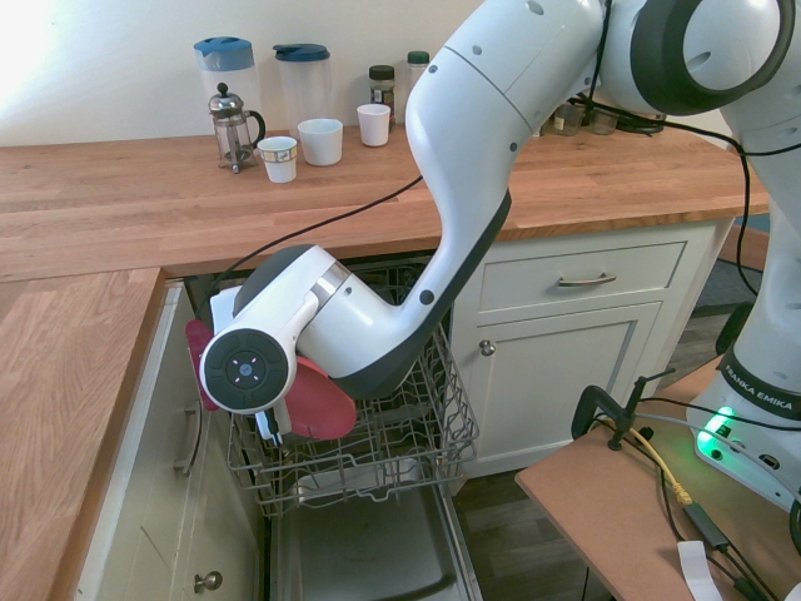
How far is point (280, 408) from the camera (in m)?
0.59
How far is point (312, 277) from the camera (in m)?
0.47
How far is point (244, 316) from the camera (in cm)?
43.5
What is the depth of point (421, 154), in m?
0.41
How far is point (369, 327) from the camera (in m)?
0.48
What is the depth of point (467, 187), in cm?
41.1
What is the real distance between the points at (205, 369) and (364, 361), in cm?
14.4
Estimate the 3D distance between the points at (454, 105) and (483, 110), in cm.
2.3
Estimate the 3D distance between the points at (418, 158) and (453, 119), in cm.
4.4
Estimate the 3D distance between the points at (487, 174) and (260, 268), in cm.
23.2
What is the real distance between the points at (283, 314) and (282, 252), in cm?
7.5
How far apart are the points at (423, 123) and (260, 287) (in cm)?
21.2
